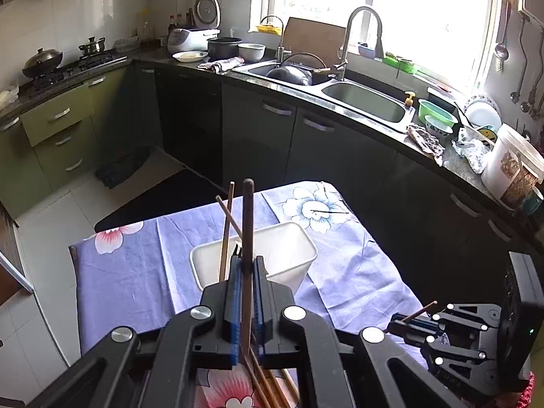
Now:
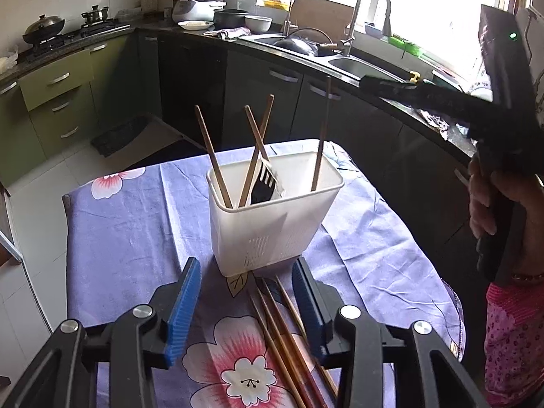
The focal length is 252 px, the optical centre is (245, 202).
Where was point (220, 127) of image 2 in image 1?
[221, 159]
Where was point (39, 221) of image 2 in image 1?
[48, 253]
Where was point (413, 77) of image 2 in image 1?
[409, 97]
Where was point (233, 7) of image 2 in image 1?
[227, 34]
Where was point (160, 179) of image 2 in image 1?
[156, 235]
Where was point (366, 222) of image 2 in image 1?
[353, 267]
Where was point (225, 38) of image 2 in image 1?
[219, 71]
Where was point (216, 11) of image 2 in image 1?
[209, 40]
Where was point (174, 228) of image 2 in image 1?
[171, 284]
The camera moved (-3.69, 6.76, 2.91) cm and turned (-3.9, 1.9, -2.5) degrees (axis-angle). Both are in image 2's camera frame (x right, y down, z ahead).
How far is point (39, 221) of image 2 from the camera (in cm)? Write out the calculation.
Match in image 1: (48, 253)
Lens distortion: too large to triangulate
Depth ≈ 114.3 cm
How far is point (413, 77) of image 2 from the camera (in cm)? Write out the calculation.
Match in image 1: (409, 97)
Lens distortion: too large to triangulate
Depth ≈ 88.0 cm
